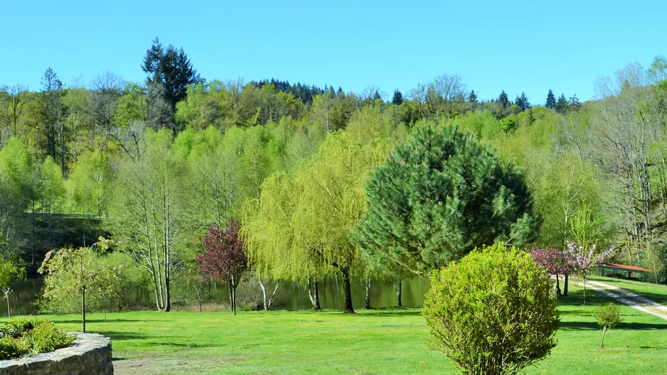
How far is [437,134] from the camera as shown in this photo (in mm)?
26987

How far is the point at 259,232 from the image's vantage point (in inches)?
1390

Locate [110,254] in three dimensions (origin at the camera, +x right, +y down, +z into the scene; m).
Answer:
(-16.30, 4.84, 47.80)

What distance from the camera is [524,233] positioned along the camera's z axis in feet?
84.2

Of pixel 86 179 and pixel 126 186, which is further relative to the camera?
pixel 86 179

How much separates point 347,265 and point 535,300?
2245cm

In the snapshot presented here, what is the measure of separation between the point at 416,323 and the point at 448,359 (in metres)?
11.3

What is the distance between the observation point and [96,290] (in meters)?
28.6

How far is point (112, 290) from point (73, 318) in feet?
8.53

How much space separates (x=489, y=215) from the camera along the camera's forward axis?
25.9 m

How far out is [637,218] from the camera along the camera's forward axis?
58.8 m

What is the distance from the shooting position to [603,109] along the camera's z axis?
63179 mm

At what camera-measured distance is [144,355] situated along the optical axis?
1680cm

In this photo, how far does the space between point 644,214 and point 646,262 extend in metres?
8.21

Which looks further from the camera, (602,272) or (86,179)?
(86,179)

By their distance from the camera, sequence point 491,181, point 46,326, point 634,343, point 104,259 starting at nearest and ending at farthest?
point 46,326 < point 634,343 < point 491,181 < point 104,259

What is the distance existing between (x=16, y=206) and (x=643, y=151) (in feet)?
184

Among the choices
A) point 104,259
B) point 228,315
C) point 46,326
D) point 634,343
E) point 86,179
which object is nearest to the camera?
point 46,326

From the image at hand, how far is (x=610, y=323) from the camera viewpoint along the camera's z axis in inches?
769

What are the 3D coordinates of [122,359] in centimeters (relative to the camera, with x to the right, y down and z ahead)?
(-521, 424, 1608)

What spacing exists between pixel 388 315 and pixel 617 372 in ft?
60.8

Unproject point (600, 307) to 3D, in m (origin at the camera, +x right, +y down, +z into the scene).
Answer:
(12.67, 5.72, 32.62)

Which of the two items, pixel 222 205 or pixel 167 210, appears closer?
pixel 167 210
